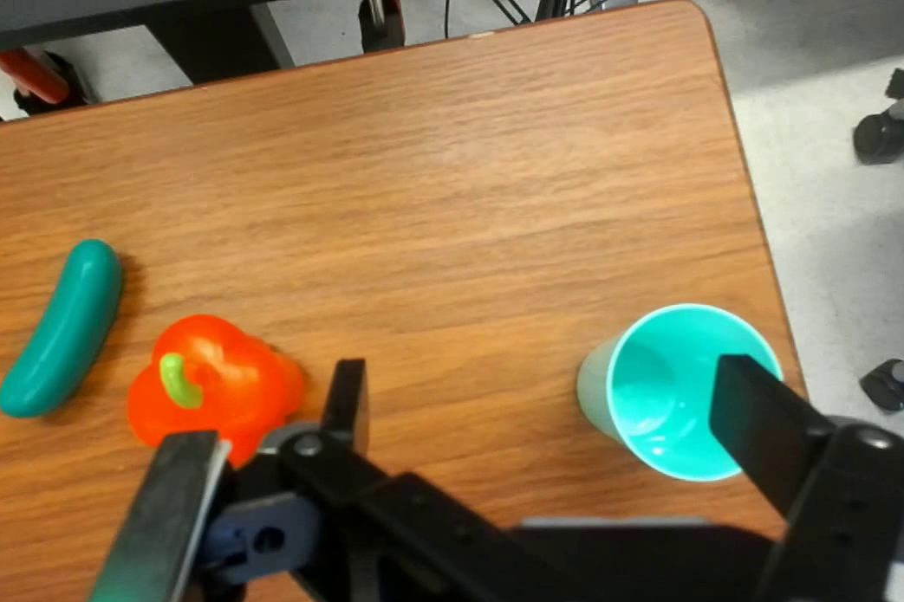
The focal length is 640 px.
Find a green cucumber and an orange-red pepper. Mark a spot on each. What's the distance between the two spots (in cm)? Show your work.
Green cucumber: at (60, 334), depth ~ 23.3 cm
Orange-red pepper: at (217, 386), depth ~ 19.4 cm
Offset in the image plane ~ 7.2 cm
Depth offset = 23.3 - 19.4 = 3.9 cm
Straight-line distance = sqrt(offset in the image plane**2 + depth offset**2) = sqrt(7.2**2 + 3.9**2) = 8.2 cm
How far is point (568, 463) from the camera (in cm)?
24.2
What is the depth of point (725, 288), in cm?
24.7
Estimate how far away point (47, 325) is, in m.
0.235
